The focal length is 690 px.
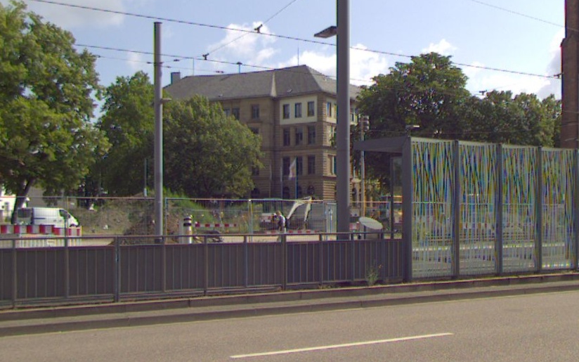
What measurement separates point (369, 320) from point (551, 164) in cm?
786

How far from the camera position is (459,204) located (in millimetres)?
13689

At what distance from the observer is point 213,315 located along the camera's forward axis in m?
9.95

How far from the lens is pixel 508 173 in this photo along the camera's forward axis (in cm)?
1446

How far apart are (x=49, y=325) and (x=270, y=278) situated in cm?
375

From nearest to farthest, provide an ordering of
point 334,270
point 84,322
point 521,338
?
1. point 521,338
2. point 84,322
3. point 334,270

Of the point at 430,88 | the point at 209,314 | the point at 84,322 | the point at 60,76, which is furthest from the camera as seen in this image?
the point at 430,88

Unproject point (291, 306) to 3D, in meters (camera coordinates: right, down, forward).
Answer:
(0.04, 1.94, 11.12)

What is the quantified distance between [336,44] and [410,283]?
448 cm

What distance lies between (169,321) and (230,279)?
1.98 metres

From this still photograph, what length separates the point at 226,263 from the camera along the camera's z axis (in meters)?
11.3

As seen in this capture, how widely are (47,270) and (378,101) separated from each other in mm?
68923

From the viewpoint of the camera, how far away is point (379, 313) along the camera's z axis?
10.1m

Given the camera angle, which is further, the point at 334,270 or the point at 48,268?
the point at 334,270

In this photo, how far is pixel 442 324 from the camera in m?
8.88

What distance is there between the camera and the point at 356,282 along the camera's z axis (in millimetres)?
12347

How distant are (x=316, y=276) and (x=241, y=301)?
177 cm

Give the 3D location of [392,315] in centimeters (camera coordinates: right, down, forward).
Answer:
(149, 187, 987)

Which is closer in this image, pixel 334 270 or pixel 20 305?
pixel 20 305

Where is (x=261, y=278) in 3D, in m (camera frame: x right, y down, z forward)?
(-0.46, 1.57, 11.56)

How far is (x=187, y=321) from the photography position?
9.45 meters

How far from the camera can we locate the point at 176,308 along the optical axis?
1015 centimetres

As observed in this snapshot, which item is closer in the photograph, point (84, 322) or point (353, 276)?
point (84, 322)
